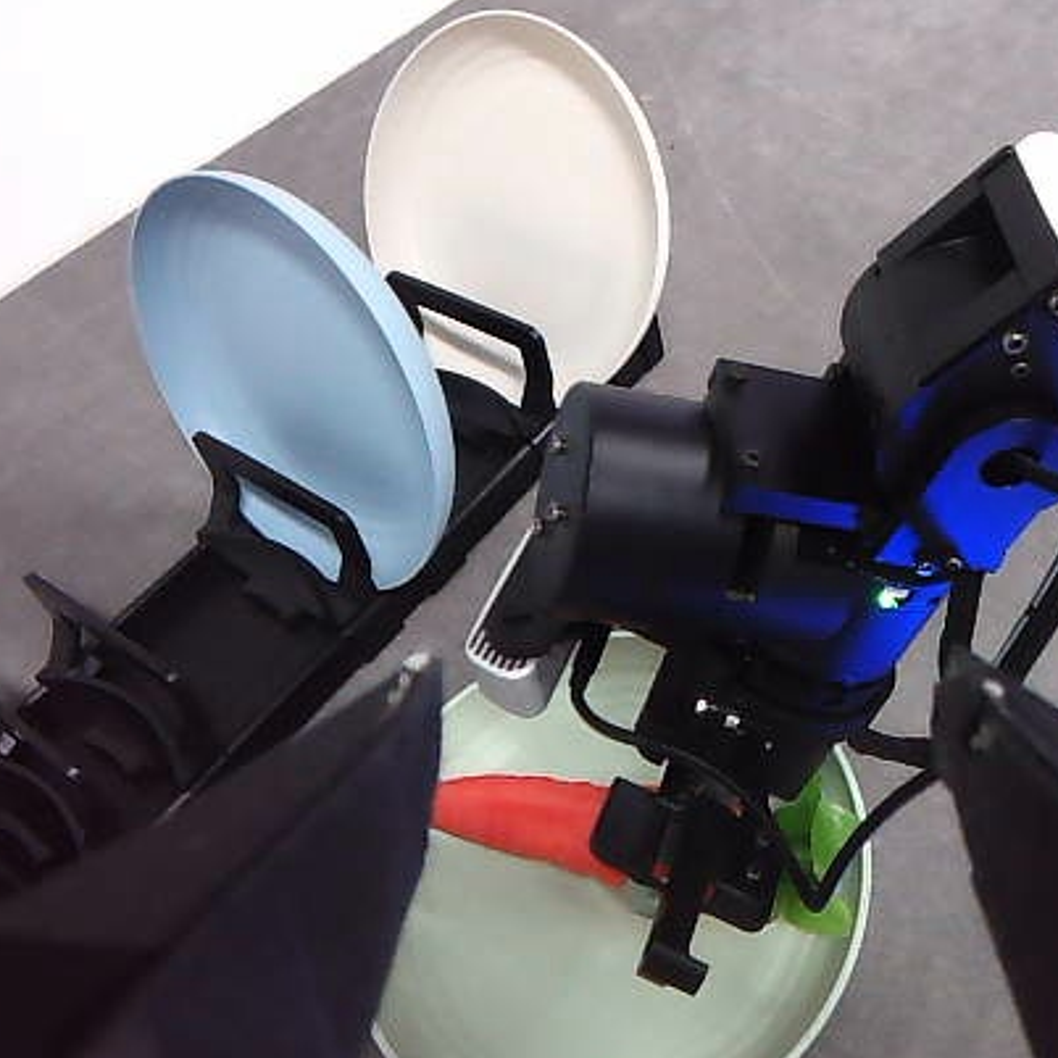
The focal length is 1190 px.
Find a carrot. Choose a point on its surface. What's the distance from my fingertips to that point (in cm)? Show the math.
Where the fingertips would meet: pixel (692, 693), depth ≈ 13.3 cm
Carrot: pixel (530, 817), depth ≈ 42.3 cm
Forward = object depth - fingertip depth = 42.3 - 13.3 = 29.0 cm
Right of the fingertips ≈ -5.7 cm
Down from the fingertips ≈ 10.2 cm
Straight-line distance = √(forward² + right² + down²) = √(29.0² + (-5.7)² + 10.2²) = 31.3 cm
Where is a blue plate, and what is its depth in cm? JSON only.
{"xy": [285, 351], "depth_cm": 56.0}
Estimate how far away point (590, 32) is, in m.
0.920
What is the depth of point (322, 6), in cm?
90.1
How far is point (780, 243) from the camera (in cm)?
72.5
